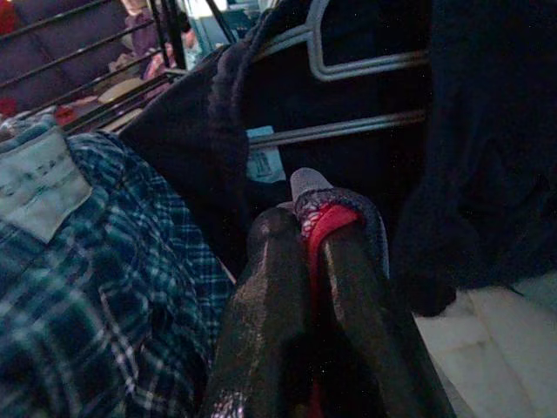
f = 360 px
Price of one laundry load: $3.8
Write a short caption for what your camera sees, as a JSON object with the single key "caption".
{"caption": "A dark garment beside blue plaid fabric, seen past two dark gripper fingers"}

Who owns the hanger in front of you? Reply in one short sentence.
I can't tell from the photo who owns the hanger.

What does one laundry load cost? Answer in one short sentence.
One laundry load costs $3.8.

Does point (346, 22) lie beyond 78 mm of the camera? Yes or no?
yes

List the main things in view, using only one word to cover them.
Clothes

